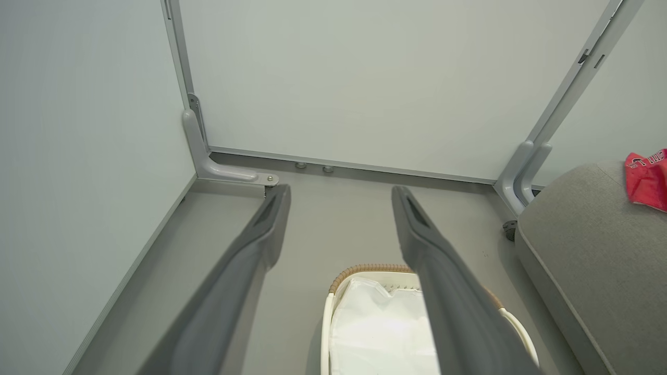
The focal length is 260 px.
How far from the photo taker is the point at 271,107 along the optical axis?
68.4 centimetres

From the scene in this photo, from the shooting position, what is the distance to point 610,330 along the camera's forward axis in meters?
0.391

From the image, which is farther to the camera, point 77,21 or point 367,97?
point 367,97

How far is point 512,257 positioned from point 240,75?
87.7 cm

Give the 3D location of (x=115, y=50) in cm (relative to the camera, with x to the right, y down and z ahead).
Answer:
(-31.6, -18.5, 34.9)

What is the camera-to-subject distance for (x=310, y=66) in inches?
24.39

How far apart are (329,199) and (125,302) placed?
525mm

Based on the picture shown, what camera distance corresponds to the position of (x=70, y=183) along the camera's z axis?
307 mm

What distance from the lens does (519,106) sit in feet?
2.238

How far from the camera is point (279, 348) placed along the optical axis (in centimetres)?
45.4

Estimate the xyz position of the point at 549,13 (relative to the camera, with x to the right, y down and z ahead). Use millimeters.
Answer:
(488, -374, 548)

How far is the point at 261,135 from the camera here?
0.736 m

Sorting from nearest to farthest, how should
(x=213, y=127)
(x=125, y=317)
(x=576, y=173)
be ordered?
(x=125, y=317) < (x=576, y=173) < (x=213, y=127)

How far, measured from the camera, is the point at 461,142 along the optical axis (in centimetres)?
75.2

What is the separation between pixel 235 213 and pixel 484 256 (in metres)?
0.685

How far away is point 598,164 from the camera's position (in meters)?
0.499

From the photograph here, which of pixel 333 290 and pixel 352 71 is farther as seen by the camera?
pixel 352 71

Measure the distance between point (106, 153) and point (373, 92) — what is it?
56.4 centimetres

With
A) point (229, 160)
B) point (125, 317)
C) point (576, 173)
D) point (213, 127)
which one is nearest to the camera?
point (125, 317)

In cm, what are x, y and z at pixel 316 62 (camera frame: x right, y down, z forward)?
(-4.4, -28.2, 61.5)

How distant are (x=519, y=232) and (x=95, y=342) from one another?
0.920 meters

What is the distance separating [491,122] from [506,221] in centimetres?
32.8

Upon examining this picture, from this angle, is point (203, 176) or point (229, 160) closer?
point (203, 176)
